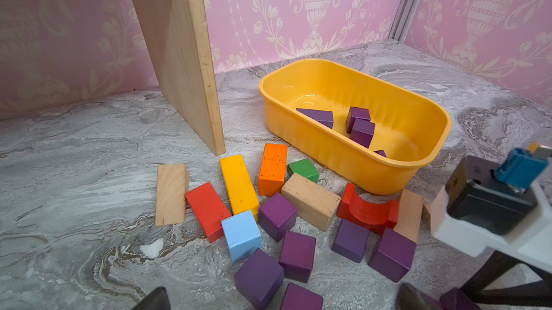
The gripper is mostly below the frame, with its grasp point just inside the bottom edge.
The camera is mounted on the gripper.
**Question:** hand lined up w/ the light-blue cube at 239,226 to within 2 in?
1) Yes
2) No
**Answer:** 2

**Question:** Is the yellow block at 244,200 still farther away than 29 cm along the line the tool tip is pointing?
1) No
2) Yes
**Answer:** 1

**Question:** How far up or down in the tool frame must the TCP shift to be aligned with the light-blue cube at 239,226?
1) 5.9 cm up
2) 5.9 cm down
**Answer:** 2

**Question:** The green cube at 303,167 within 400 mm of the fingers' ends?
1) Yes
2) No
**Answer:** 1

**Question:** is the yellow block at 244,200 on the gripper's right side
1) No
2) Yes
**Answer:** 1

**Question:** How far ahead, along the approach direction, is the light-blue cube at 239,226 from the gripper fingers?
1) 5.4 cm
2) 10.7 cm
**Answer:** 2

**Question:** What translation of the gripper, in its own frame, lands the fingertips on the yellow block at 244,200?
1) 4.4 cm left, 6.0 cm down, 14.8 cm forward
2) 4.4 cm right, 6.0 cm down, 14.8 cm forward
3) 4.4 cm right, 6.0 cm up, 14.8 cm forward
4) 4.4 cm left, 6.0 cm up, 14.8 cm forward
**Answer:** 1

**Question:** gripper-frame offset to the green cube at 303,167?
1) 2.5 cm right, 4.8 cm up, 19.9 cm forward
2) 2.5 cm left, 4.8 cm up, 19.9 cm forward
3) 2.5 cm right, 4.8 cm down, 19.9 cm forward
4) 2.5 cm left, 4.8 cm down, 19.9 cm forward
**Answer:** 3

